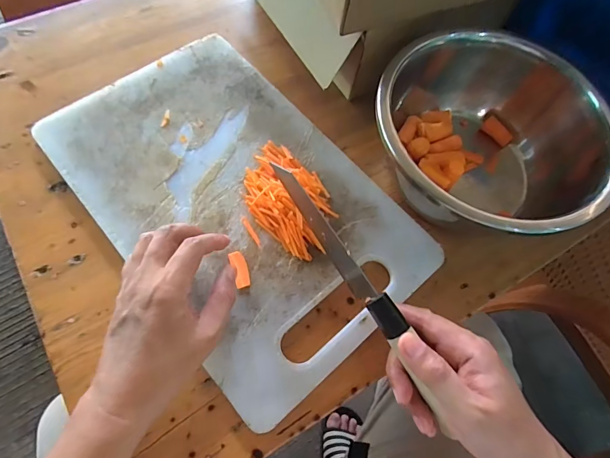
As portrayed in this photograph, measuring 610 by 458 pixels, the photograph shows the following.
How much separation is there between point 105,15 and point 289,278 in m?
0.441

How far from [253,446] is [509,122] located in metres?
0.443

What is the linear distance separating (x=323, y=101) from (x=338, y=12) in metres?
0.121

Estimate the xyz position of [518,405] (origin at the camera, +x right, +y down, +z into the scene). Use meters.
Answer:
(0.147, 0.122, 0.263)

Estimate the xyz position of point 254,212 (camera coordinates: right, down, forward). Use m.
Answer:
(-0.052, -0.017, 0.393)

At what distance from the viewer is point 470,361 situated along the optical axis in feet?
0.895

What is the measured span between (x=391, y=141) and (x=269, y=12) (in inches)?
10.91

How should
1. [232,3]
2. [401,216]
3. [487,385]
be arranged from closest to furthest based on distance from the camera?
1. [487,385]
2. [401,216]
3. [232,3]

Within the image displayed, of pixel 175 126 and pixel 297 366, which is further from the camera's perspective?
pixel 175 126

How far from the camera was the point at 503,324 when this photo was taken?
999mm

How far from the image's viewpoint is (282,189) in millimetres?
389

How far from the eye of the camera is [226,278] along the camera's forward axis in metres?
0.329

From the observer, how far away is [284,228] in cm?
38.2

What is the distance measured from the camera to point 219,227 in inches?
15.18

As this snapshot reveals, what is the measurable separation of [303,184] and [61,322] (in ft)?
0.853

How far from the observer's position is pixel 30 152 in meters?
0.416

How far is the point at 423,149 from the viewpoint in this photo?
1.385 ft

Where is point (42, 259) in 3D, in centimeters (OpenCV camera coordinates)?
(-25.5, 3.0, 37.2)

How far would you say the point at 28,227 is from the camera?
0.383m

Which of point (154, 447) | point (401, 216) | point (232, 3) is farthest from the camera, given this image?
point (232, 3)

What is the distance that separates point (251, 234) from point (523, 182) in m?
0.320

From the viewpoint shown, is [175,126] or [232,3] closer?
[175,126]

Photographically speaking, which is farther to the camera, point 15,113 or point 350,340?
point 15,113
